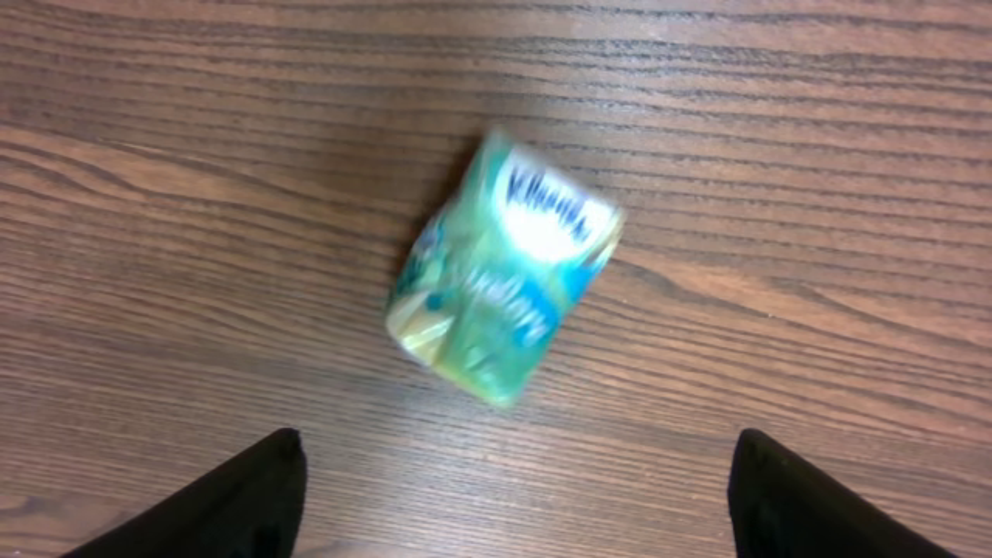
What's the minimum gripper opening that fits around the green packet seen at column 515, row 247? No need to be exact. Answer in a sentence.
=> The breadth of the green packet seen at column 515, row 247 is about 51 millimetres.
how long the green packet seen at column 515, row 247 in real life
No need to be exact. Answer in a sentence.
=> The length of the green packet seen at column 515, row 247 is about 74 millimetres.
